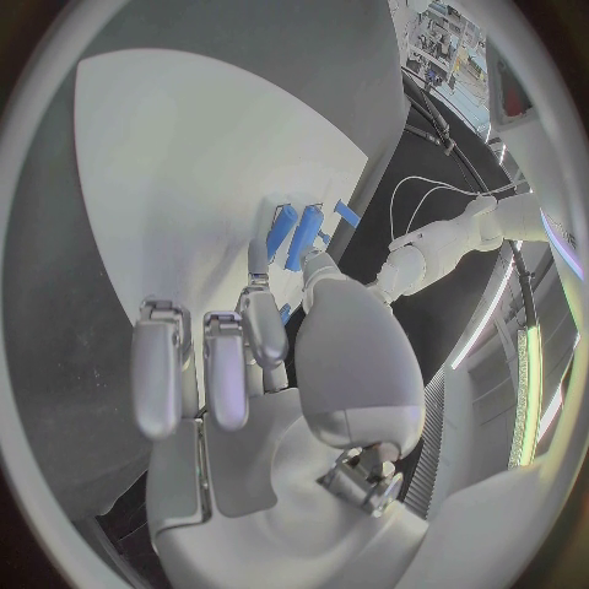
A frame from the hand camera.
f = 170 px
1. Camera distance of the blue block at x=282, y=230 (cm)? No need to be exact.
15 centimeters
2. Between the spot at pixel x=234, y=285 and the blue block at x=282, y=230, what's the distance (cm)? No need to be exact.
6 centimeters
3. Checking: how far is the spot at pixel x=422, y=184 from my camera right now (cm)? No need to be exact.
49 centimeters
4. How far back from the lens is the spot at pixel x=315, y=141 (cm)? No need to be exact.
13 centimeters
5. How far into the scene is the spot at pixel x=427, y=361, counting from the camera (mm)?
765 millimeters
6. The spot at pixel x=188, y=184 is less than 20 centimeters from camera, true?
Yes
